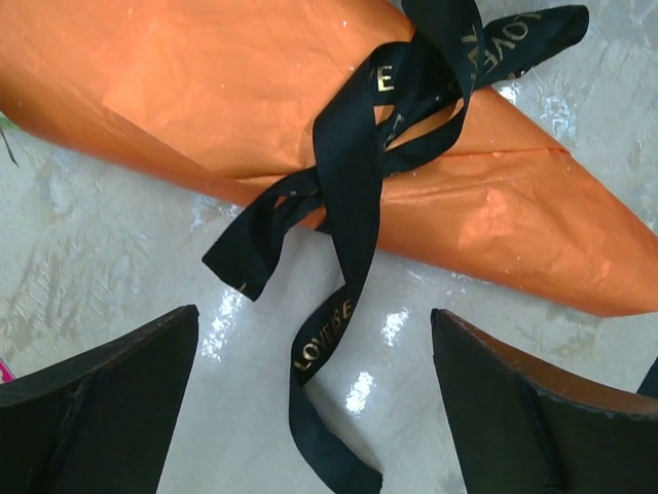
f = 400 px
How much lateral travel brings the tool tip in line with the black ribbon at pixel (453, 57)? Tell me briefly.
Looks like 0.052m to the right.
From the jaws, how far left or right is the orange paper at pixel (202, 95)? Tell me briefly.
Estimate: 0.043m to the left.
